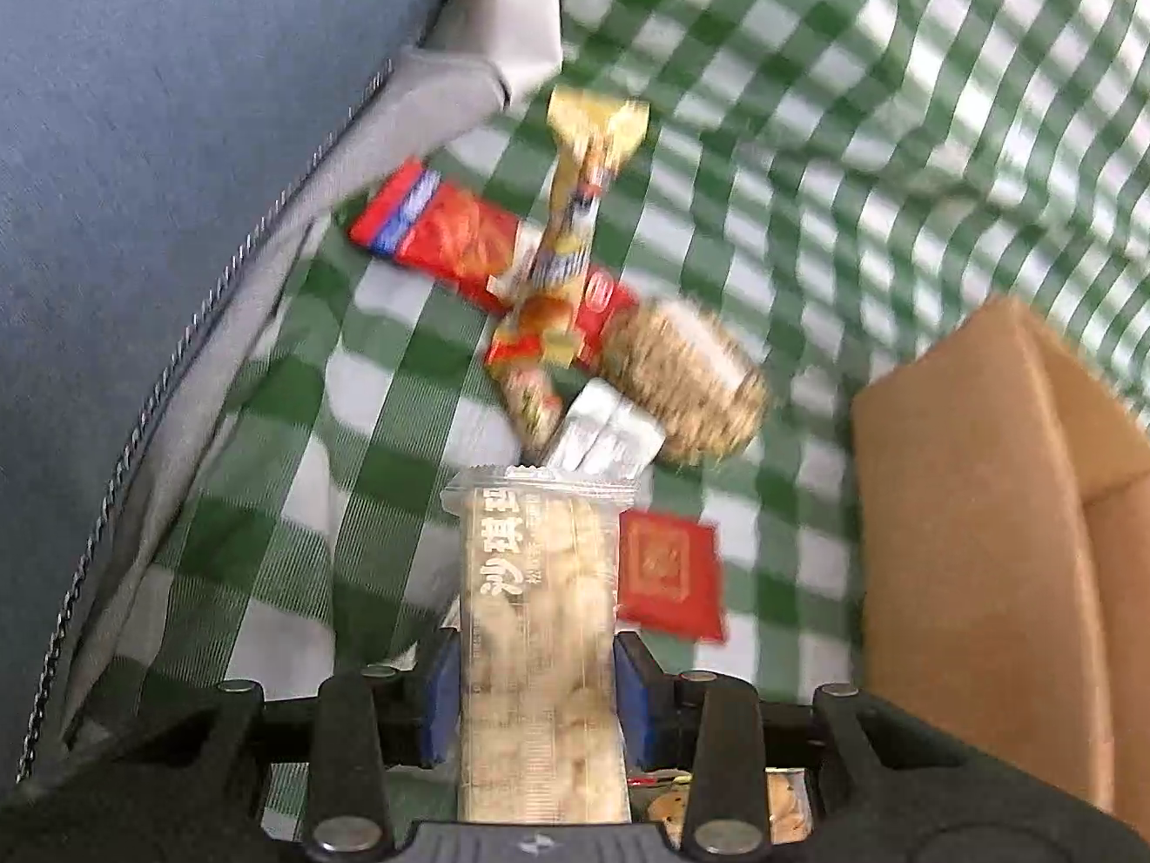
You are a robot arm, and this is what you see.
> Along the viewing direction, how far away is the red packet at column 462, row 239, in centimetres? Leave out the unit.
28.7
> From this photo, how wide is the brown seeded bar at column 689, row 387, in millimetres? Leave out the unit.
86
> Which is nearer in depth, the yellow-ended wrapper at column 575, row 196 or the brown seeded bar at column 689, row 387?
yellow-ended wrapper
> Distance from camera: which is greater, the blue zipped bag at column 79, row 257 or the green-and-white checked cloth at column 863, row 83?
green-and-white checked cloth
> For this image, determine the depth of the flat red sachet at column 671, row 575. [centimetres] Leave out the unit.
26.0
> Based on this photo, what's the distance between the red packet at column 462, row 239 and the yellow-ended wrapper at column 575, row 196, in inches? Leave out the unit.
2.9
